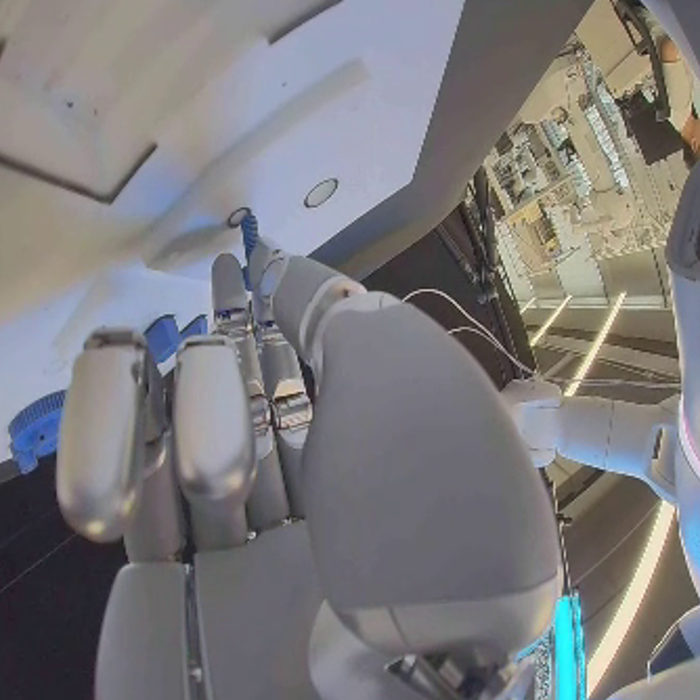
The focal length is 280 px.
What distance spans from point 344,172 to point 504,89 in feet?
0.499

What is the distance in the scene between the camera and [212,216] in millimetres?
109

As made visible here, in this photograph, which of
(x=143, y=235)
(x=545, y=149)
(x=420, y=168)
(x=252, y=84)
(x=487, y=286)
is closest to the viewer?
(x=252, y=84)

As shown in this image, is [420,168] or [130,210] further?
[420,168]

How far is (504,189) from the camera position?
2496 mm

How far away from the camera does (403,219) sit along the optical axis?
0.366 metres

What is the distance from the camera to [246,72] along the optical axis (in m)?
0.062

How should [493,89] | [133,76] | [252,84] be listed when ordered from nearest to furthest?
[133,76] < [252,84] < [493,89]

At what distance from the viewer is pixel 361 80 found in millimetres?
95

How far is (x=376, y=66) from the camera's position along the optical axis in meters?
0.091

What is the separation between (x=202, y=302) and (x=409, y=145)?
0.169 meters

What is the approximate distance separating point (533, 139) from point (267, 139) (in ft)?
11.280

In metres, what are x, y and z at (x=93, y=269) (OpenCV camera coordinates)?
(-0.100, -0.025, 0.081)

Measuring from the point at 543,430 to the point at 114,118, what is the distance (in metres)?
0.528

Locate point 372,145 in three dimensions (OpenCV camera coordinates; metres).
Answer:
(0.013, -0.094, 0.146)

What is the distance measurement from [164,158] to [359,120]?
0.090m

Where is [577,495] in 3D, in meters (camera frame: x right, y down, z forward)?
(2.540, 1.295, 2.392)

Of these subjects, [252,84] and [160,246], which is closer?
[252,84]

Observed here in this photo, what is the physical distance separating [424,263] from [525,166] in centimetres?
281.5

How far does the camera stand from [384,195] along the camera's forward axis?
237 mm

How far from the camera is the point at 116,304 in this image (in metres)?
0.108

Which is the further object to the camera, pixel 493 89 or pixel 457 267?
pixel 457 267

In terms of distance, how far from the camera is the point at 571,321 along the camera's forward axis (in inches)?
129.18
